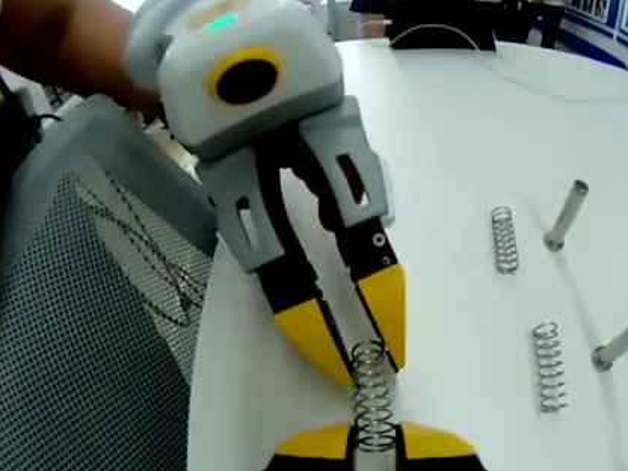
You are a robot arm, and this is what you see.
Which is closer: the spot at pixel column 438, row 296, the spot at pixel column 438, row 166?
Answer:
The spot at pixel column 438, row 296.
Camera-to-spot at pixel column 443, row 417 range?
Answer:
13.3 cm.
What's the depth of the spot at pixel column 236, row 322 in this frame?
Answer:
20.2 cm.
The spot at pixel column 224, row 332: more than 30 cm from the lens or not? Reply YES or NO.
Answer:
NO.
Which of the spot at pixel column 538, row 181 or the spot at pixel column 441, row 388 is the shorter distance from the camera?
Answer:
The spot at pixel column 441, row 388.
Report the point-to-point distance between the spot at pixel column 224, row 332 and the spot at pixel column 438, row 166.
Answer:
22.2 cm.
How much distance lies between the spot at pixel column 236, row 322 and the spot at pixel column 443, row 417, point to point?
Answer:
14.0 cm.
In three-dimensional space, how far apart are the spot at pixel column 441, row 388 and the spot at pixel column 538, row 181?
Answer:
21.0 cm.
